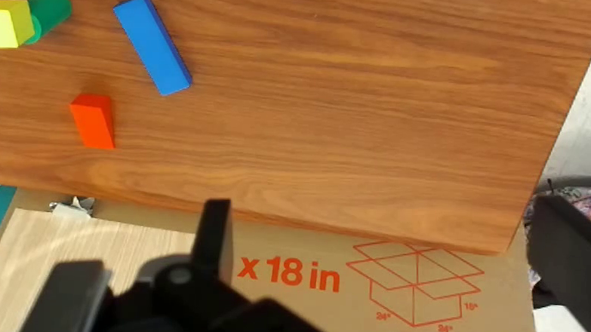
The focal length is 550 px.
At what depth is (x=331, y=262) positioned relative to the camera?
1.980 feet

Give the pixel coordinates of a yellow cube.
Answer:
(3,24)

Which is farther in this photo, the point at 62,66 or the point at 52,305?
the point at 62,66

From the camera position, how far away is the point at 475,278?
23.59 inches

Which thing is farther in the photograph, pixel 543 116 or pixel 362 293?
pixel 362 293

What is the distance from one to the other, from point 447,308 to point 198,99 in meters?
0.334

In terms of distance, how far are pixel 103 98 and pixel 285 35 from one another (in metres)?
0.191

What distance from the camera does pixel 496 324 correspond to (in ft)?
1.887

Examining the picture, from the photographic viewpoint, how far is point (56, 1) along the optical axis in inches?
18.64

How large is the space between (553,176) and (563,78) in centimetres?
92.1

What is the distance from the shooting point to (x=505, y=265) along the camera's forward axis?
0.607 meters

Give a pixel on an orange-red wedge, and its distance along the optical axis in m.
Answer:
[94, 121], 0.540 m

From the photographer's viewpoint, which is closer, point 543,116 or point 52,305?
point 52,305

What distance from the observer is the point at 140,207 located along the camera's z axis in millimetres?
626

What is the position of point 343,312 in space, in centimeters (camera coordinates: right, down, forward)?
(5.0, 15.1, 57.7)

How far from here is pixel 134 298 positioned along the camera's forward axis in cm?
11.4

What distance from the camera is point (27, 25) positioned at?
0.439 meters

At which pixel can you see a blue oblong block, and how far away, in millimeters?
(153, 44), 491 millimeters

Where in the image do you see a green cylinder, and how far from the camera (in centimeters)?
[51, 10], 46.5 centimeters

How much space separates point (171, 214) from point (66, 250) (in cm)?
12.4

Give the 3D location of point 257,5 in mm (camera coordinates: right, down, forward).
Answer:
(-33, -139, 476)
